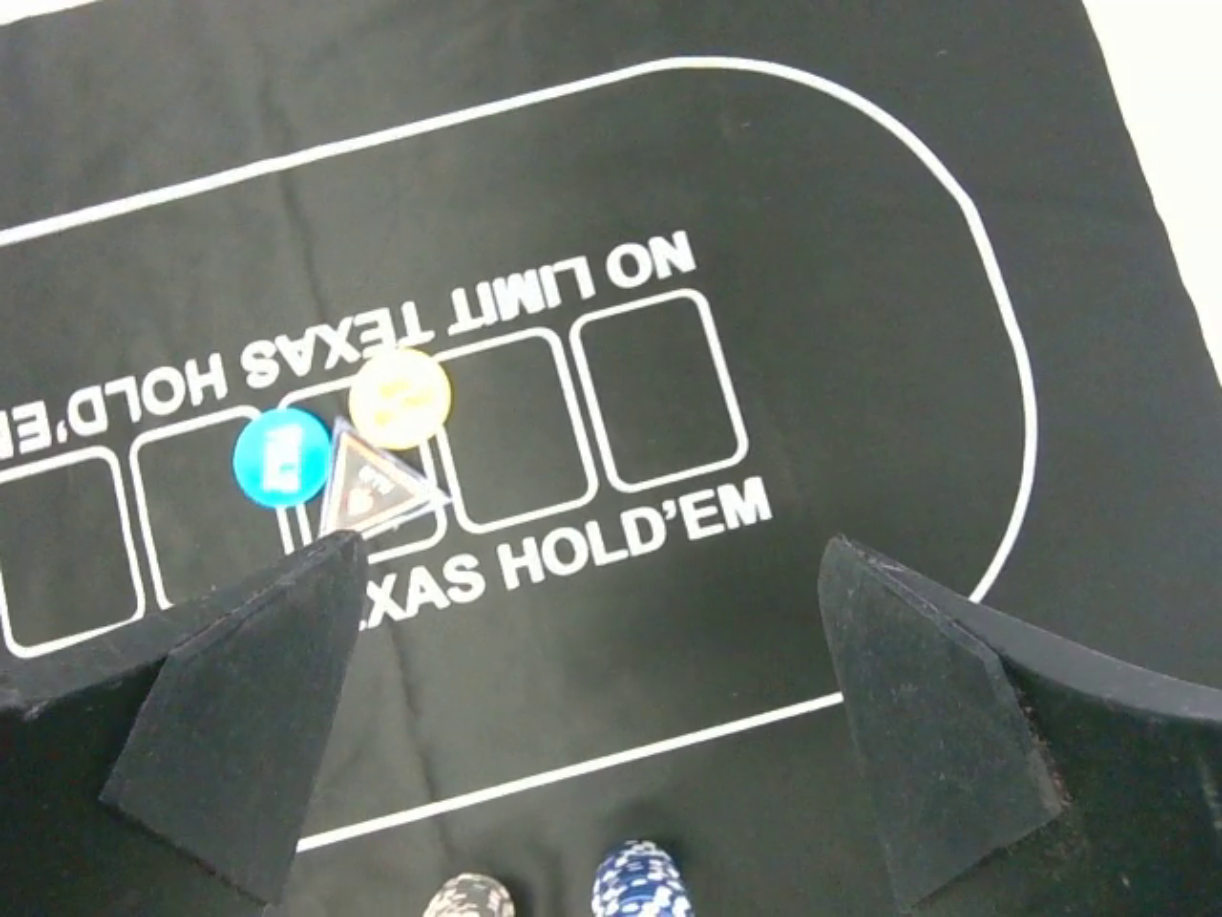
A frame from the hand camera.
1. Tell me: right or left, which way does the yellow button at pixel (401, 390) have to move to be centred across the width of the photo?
right
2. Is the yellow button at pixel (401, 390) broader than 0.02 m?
yes
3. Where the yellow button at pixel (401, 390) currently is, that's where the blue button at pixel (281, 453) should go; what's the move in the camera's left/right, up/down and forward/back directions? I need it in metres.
0.060 m to the right; 0.032 m up; 0.005 m forward
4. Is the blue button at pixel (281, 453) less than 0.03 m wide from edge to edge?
no
